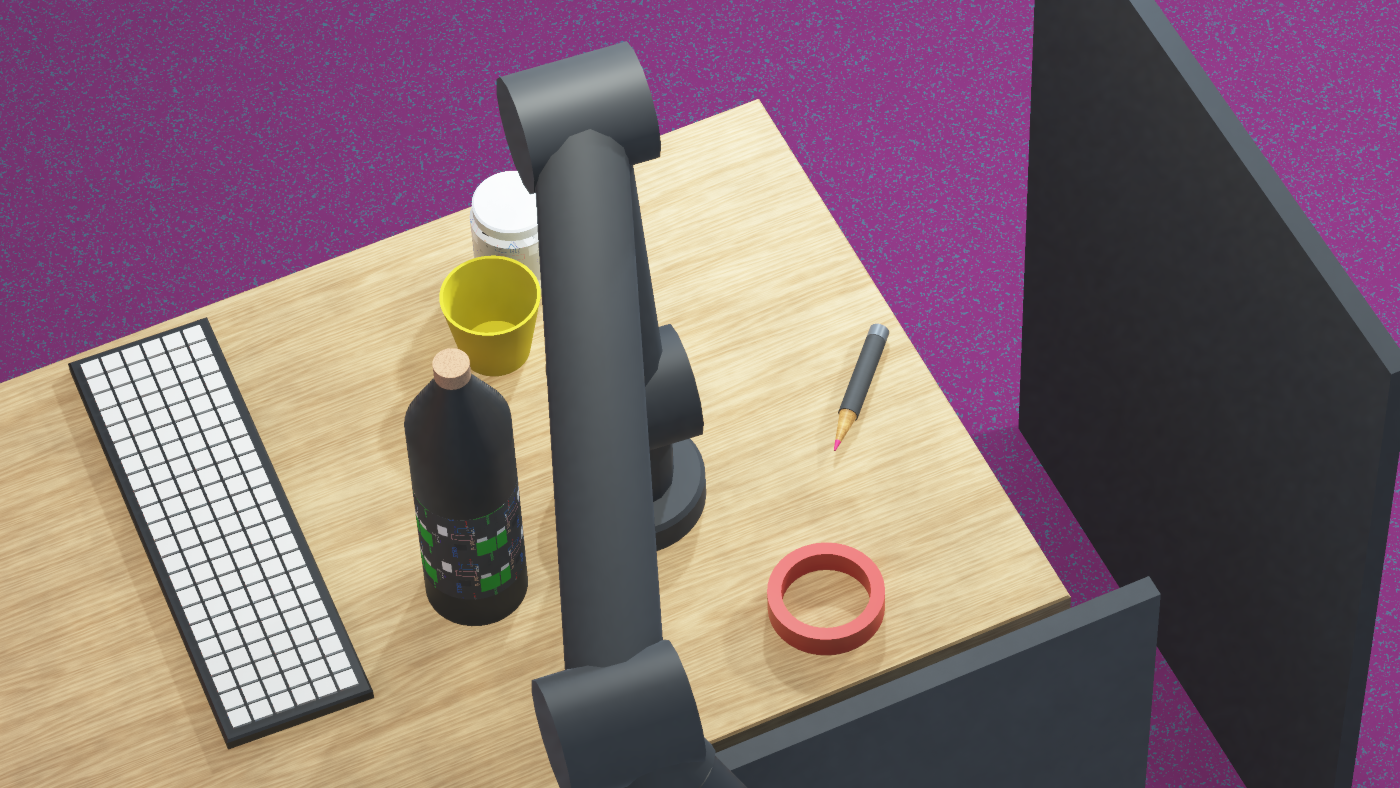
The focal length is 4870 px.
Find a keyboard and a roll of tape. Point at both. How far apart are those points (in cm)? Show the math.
Keyboard: at (220, 533), depth: about 418.2 cm
Roll of tape: at (832, 635), depth: about 408.7 cm
Gap in the image plane: about 53.0 cm
Depth gap = 418.2 - 408.7 = 9.5 cm
Distance = sqrt(gap in the image plane^2 + depth gap^2) = sqrt(53.0^2 + 9.5^2) = 53.8 cm
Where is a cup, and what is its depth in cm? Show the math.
Pixel: (492, 312)
Edges: (474, 258), (519, 366)
Span in pixels = sqrt((519 - 474)^2 + (366 - 258)^2) = 117 px
True span: about 10.4 cm
Depth = focal length * true span / span in pixels = 4870 * 10.4 / 117 = 432.9 cm
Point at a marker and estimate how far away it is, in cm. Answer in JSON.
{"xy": [861, 380], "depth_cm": 425.5}
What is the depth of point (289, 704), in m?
4.070
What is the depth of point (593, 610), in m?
3.707
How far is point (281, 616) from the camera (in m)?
4.128
